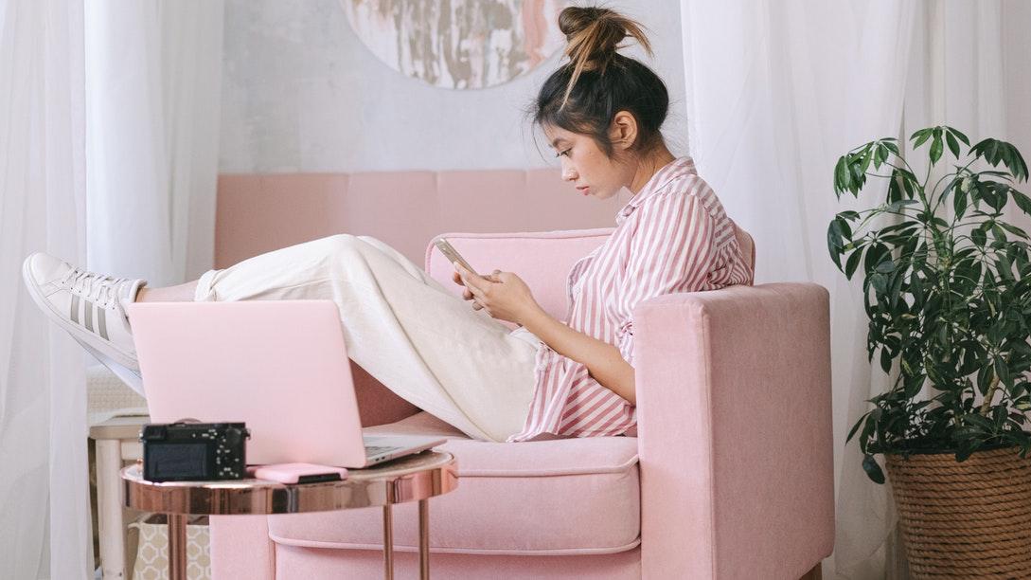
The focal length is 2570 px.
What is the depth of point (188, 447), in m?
3.809
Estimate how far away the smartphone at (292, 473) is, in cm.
381.9
